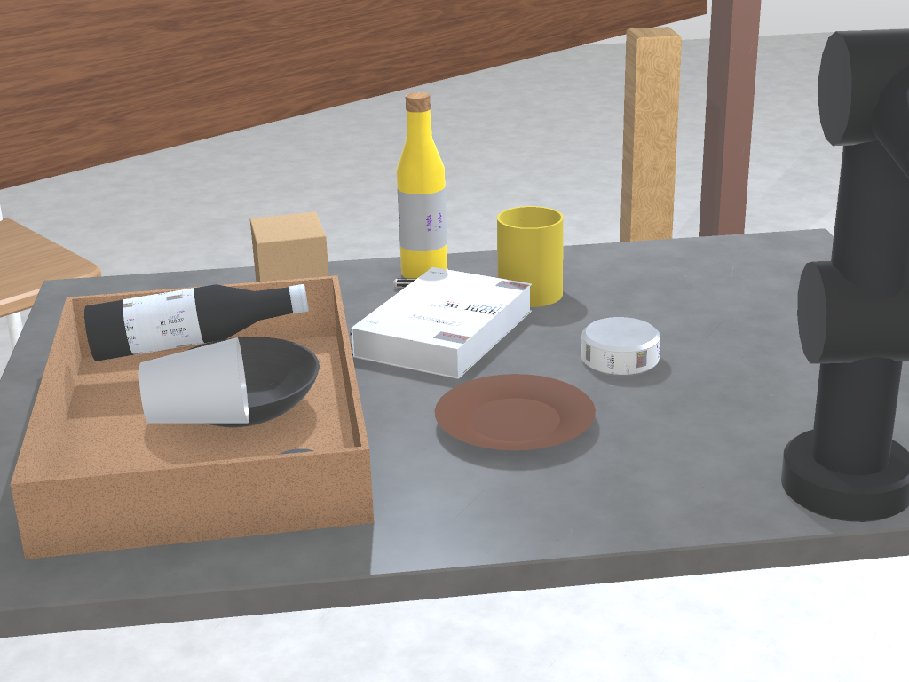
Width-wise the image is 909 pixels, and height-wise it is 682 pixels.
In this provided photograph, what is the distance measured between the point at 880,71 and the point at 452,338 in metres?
0.57

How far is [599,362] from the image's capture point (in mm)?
1402

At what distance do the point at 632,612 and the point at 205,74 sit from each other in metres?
3.06

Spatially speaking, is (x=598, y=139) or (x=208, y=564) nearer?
(x=208, y=564)

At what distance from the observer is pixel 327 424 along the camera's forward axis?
131.8cm

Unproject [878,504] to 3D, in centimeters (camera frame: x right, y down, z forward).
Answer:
(36.6, 14.1, 112.8)

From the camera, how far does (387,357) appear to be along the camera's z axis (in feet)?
4.73

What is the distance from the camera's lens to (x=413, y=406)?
1354 mm

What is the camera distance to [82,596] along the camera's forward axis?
1071 millimetres

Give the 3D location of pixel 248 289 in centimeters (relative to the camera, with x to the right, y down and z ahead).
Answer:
(-23.1, -5.7, 146.9)

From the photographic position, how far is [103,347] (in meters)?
1.37

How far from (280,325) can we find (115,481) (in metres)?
0.42

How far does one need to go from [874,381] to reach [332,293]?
2.067 feet

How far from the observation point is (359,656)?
6.764ft

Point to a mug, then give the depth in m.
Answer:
(532,250), 1.544 m

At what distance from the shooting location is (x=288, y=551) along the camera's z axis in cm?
112.2

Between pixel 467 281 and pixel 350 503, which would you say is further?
pixel 467 281

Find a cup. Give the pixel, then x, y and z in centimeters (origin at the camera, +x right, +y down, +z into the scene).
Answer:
(196,385), at (-23.5, 4.1, 119.2)

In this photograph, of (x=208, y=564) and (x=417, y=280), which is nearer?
(x=208, y=564)
